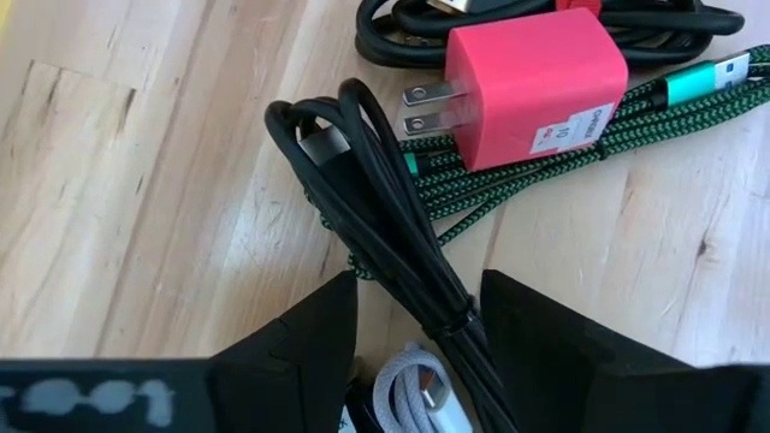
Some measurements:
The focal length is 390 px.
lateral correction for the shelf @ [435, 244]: No shelf visible
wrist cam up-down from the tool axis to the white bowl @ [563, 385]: No white bowl in view
